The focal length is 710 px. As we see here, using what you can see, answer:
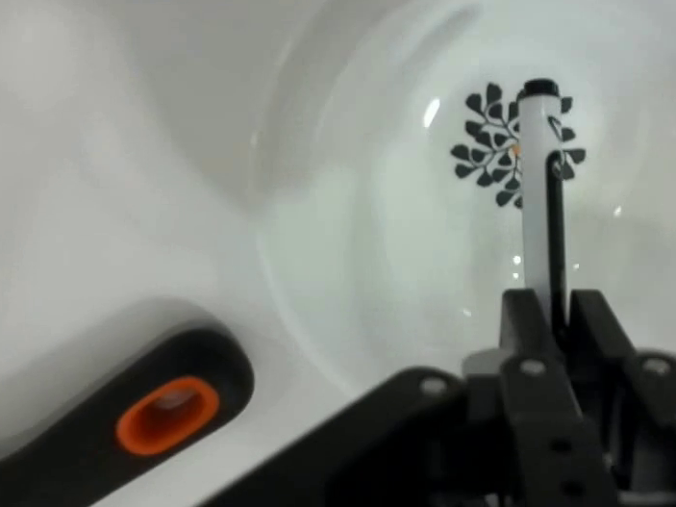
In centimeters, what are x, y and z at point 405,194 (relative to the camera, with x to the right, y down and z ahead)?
(2.2, -1.9, 22.8)

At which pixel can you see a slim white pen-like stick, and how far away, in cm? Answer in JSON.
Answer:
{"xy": [541, 201], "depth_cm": 16.4}

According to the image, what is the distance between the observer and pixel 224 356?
240mm

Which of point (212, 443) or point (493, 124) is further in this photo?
point (212, 443)

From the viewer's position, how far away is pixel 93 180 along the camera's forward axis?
23.4 centimetres

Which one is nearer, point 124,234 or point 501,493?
point 501,493

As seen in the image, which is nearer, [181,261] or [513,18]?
[513,18]

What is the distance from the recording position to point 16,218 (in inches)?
9.53

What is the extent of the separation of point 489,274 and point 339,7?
0.099 m

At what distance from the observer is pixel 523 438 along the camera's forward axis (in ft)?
0.316

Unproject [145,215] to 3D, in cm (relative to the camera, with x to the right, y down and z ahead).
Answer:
(-6.2, -1.2, 23.8)

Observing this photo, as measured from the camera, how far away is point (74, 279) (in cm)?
25.0

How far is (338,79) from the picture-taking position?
0.708 feet

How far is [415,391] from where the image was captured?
0.381 ft

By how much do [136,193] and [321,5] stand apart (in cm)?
8.4

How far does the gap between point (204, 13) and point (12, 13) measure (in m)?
0.054

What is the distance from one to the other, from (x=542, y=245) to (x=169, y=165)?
0.125 meters

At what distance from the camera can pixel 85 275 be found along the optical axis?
24.9cm
